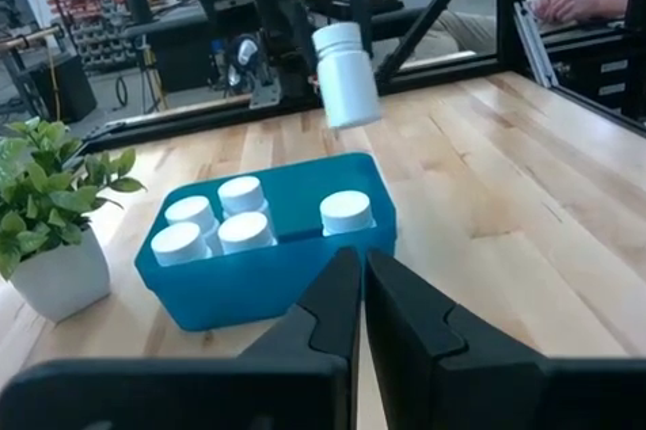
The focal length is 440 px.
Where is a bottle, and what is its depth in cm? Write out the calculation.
Position in the image: (346, 206)
Edges: (322, 215), (370, 208)
Size in pixels = sqrt((370 - 322)^2 + (215 - 208)^2) = 49 px
Actual size: about 3.4 cm
Depth = focal length * actual size / size in pixels = 440 * 3.4 / 49 = 30.5 cm
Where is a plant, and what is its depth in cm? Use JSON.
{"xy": [16, 178], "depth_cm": 30.9}
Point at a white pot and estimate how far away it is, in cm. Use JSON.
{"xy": [60, 280], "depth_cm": 35.4}
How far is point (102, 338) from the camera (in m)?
0.350
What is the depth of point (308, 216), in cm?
43.7
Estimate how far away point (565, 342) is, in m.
0.269
